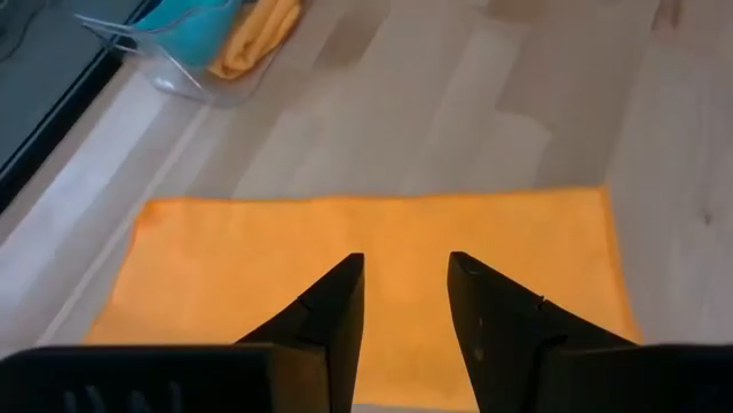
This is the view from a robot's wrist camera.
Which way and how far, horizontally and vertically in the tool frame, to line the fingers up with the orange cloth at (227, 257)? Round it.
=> 0.13 metres to the left; 0.09 metres down
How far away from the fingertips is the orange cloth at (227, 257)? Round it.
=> 0.24 metres
